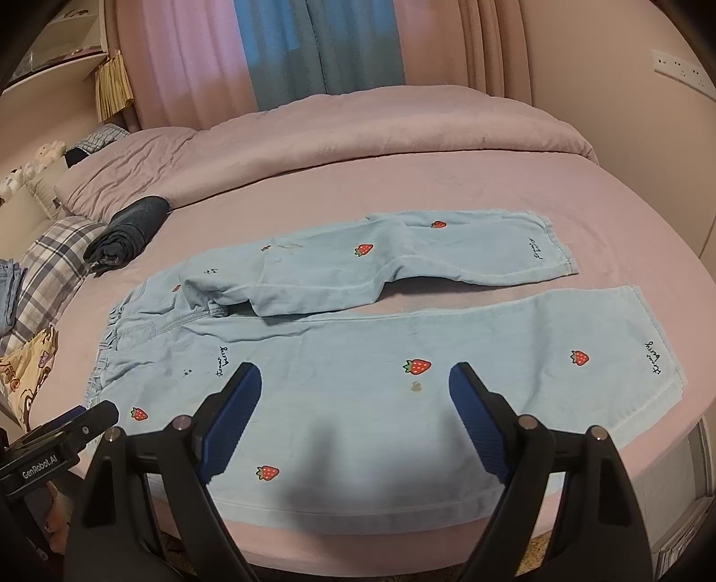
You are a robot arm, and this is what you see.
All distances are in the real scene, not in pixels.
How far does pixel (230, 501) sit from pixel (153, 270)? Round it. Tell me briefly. Around 0.44 m.
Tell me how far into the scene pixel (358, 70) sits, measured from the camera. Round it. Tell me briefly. Approximately 0.98 m.
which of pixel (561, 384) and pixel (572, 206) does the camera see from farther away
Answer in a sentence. The more distant is pixel (572, 206).
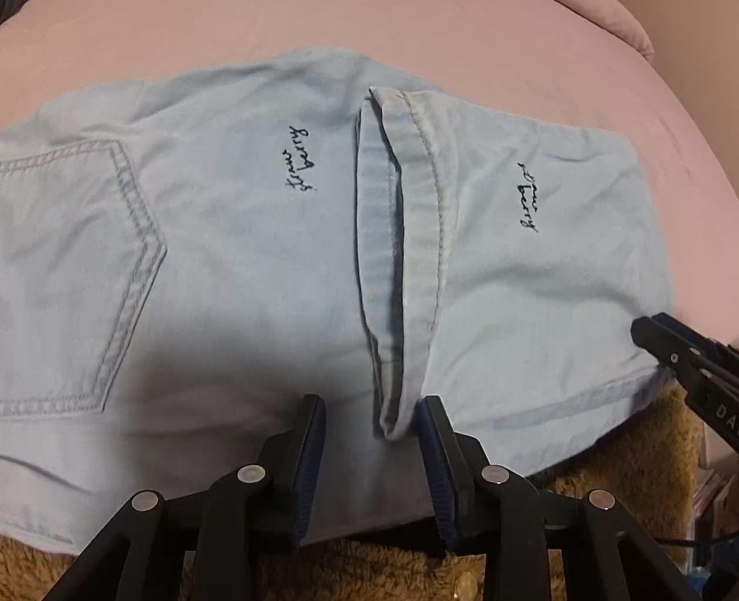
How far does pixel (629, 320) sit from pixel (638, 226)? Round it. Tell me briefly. Around 0.07 m.
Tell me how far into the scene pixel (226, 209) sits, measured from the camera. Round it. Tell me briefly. Approximately 0.13 m.
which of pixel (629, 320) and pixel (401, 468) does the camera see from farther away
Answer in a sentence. The more distant is pixel (629, 320).
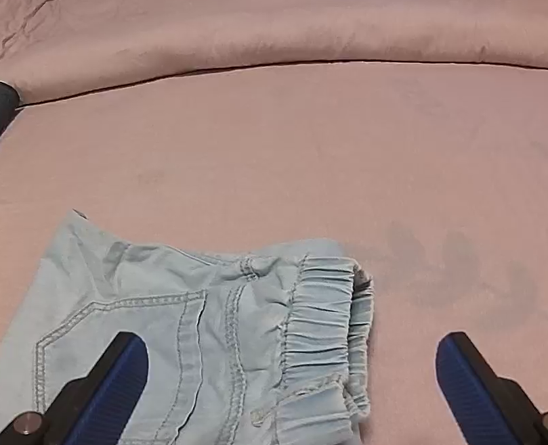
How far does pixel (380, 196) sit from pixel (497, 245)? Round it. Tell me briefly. Around 0.11 m.
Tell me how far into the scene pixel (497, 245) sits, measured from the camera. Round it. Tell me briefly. Approximately 0.29 m.
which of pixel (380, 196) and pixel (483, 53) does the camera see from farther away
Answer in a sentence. The more distant is pixel (483, 53).
